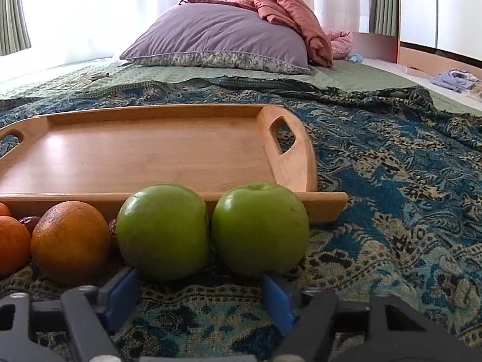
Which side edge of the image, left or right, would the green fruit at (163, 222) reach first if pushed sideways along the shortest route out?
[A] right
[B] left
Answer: [B]
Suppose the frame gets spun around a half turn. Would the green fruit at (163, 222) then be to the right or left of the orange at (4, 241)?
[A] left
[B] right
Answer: [A]
